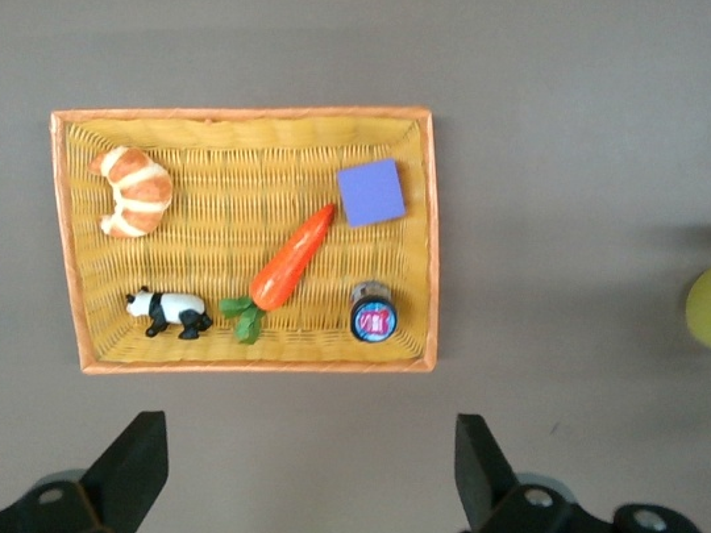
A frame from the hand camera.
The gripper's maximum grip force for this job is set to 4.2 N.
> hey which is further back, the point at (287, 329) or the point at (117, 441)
The point at (287, 329), it's more distant.
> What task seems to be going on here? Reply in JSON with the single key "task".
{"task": "picking or placing objects in a basket with a gripper"}
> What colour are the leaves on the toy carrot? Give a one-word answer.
Green
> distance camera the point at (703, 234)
Close to 24.3 in.
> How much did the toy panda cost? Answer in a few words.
Can't tell from the photo.
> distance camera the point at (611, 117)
Its depth is about 23.1 in.
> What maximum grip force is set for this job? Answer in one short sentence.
The maximum grip force is set to 4.2 N.
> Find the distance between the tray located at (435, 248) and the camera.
Maybe 21.2 in.
